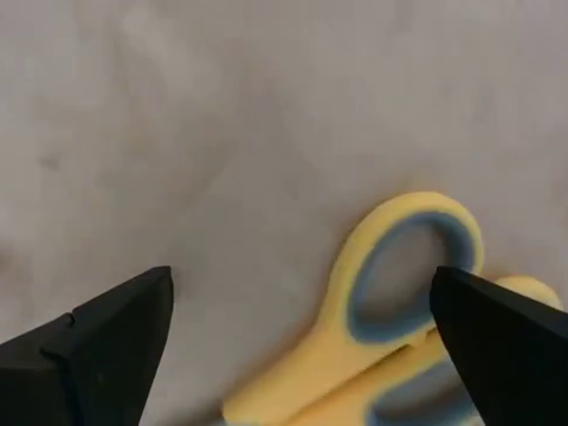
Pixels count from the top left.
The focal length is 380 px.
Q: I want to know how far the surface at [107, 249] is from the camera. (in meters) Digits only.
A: 0.11
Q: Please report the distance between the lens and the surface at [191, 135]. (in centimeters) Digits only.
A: 11
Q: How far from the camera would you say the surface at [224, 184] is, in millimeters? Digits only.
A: 111
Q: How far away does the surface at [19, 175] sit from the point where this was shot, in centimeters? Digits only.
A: 10
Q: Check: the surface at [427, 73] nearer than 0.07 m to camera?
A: Nope
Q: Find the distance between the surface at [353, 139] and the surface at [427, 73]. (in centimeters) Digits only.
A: 3
